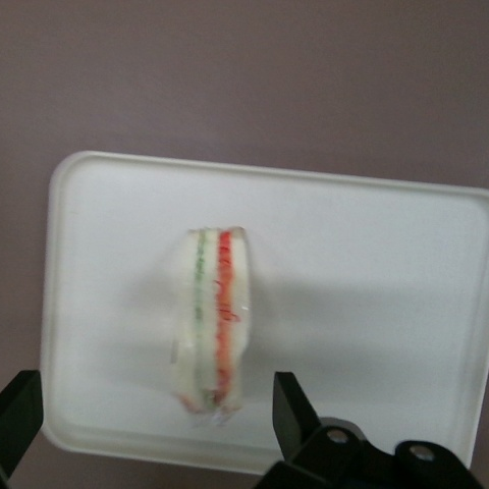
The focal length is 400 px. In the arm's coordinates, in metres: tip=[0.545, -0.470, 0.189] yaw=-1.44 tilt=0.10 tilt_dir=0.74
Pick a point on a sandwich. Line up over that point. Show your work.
Sandwich: at (213, 325)
Where the gripper would land: (184, 300)
Gap right in the picture ≈ 0.021 m
Gap up in the picture ≈ -0.013 m
Picture right, in the arm's axes = (cos(yaw), sin(yaw)) = (cos(-1.44), sin(-1.44)) = (0.130, -0.991)
Picture up, in the arm's axes = (-sin(yaw), cos(yaw)) = (0.991, 0.130)
Move = gap right × picture right + gap up × picture up = 0.021 × (0.130, -0.991) + (-0.013) × (0.991, 0.130) = (-0.010, -0.023) m
New position = tip + move = (0.545, -0.470) + (-0.010, -0.023) = (0.535, -0.493) m
Distance to move = √((-0.010)² + (-0.023)²) = 0.025 m
Lined up already (within 0.02 m)? 0.025 ≥ 0.02, so no
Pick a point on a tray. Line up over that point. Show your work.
Tray: at (371, 275)
Where the gripper would land: (184, 300)
Gap right in the picture ≈ 0.154 m
Gap up in the picture ≈ 0.015 m
Picture right, in the arm's axes = (cos(yaw), sin(yaw)) = (cos(-1.44), sin(-1.44)) = (0.130, -0.991)
Picture up, in the arm's axes = (-sin(yaw), cos(yaw)) = (0.991, 0.130)
Move = gap right × picture right + gap up × picture up = 0.154 × (0.130, -0.991) + 0.015 × (0.991, 0.130) = (0.035, -0.151) m
New position = tip + move = (0.545, -0.470) + (0.035, -0.151) = (0.580, -0.621) m
Distance to move = √(0.035² + (-0.151)²) = 0.155 m
Lined up already (within 0.02 m)? 0.155 ≥ 0.02, so no
